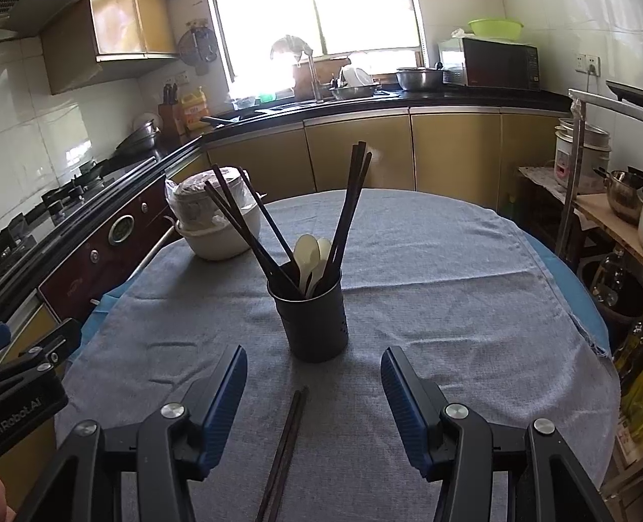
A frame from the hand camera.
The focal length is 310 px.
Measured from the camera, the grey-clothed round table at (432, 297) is 41.6 centimeters away.
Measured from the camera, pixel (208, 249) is 56.3 centimeters away.
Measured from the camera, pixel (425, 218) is 60.5 centimeters away.
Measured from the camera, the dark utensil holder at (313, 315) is 31.5 centimeters away.
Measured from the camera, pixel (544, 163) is 114.0 centimeters away.
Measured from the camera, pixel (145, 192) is 77.3 centimeters away.
